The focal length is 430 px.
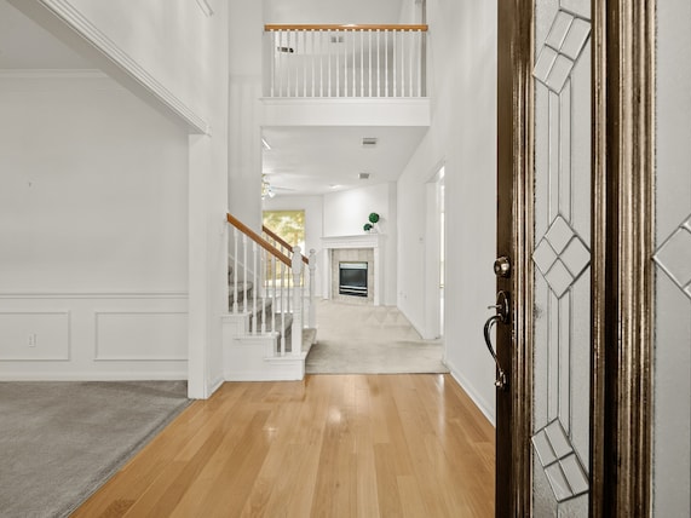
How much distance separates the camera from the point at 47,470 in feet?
7.42

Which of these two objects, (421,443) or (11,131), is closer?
(421,443)

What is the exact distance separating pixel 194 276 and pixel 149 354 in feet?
3.37

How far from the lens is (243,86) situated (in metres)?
4.97

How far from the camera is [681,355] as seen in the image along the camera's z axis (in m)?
0.66

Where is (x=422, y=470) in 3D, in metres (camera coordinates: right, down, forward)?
(0.40, 1.09, 2.21)

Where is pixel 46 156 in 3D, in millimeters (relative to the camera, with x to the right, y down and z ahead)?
(-2659, -911, 3918)

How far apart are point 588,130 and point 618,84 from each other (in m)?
0.11

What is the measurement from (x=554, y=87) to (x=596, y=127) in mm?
214

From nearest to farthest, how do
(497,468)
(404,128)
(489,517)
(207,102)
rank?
(497,468) → (489,517) → (207,102) → (404,128)

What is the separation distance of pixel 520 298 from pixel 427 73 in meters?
4.59

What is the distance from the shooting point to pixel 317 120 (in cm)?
496

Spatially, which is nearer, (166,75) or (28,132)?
(166,75)

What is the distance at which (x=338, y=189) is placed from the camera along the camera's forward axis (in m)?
10.1

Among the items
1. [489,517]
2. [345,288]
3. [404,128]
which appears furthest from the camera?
[345,288]

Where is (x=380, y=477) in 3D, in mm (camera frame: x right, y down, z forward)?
(177, 1090, 2144)

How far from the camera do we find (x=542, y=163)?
3.29 ft

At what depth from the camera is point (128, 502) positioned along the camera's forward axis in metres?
1.96

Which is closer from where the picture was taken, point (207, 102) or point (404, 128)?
point (207, 102)

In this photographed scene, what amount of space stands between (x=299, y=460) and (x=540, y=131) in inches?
80.5

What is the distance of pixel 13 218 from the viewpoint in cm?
395

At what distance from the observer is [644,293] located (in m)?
0.70

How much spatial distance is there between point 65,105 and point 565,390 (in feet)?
14.8
